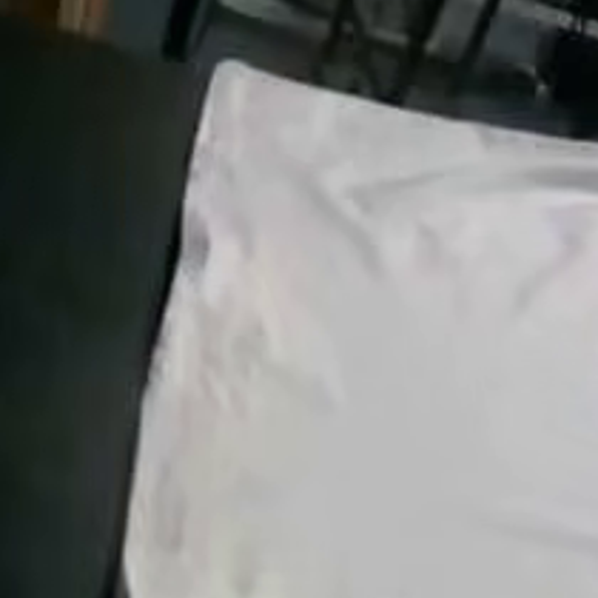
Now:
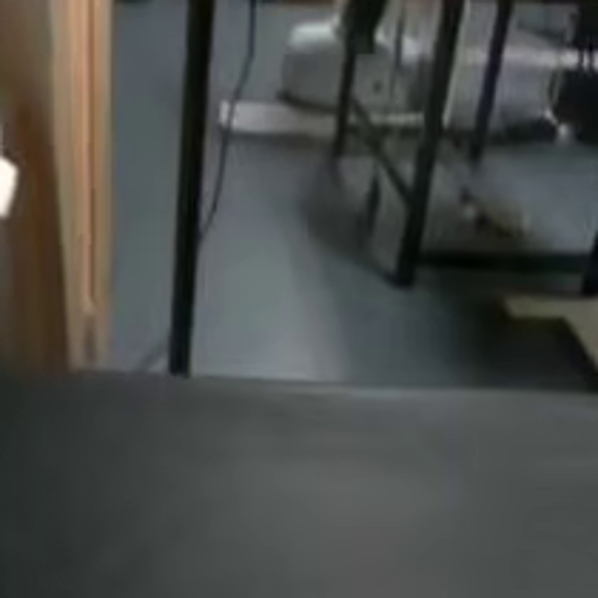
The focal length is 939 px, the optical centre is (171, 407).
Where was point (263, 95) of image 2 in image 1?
out of view
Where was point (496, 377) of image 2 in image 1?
hidden
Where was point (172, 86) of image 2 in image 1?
out of view
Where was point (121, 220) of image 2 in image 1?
hidden
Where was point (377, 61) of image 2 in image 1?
out of view
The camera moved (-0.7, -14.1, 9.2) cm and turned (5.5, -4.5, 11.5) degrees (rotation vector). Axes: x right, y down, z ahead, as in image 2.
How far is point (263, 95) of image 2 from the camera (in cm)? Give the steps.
Same point in image 1: out of view, so can't triangulate
Depth by eye ≈ 377.4 cm
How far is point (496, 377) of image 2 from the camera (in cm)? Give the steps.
Same point in image 1: hidden, so can't triangulate
Depth by eye ≈ 203.6 cm
